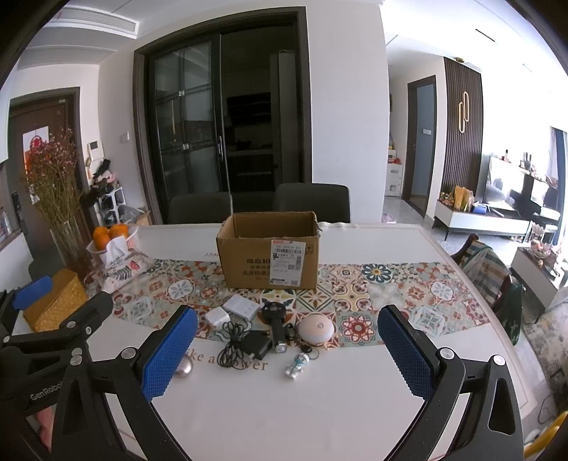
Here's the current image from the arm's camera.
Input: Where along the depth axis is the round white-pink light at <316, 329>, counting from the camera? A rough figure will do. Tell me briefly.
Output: Depth: 40 cm.
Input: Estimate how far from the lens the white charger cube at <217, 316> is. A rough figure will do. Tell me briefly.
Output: Maybe 44 cm.
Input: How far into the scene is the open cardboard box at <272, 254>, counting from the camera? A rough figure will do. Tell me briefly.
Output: Around 49 cm.
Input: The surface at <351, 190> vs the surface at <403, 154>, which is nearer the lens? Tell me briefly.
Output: Pretty sure it's the surface at <351, 190>.
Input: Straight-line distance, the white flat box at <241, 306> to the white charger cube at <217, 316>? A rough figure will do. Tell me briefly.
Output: Looks like 6 cm.
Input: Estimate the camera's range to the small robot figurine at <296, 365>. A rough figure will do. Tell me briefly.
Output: Roughly 34 cm from the viewpoint.
